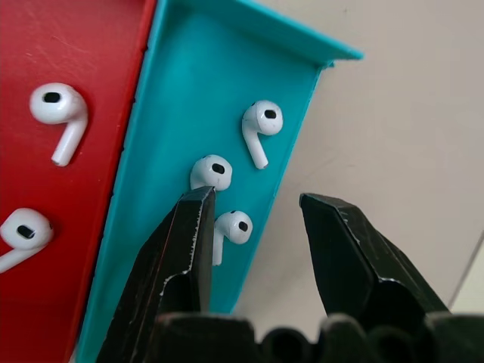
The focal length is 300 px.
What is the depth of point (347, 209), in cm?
7.9
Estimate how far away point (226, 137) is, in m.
0.14
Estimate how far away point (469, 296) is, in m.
0.23
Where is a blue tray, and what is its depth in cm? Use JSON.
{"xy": [221, 56], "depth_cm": 12.4}
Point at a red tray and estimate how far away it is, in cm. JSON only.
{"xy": [86, 44], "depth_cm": 11.2}
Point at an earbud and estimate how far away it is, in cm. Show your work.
Pixel: (262, 117)
Edge pixels: (250, 154), (270, 101)
Size in pixels = sqrt((270 - 250)^2 + (154 - 101)^2) = 57 px
Actual size: about 2.5 cm
Distance = focal length * actual size / size in pixels = 300 * 2.5 / 57 = 13.2 cm
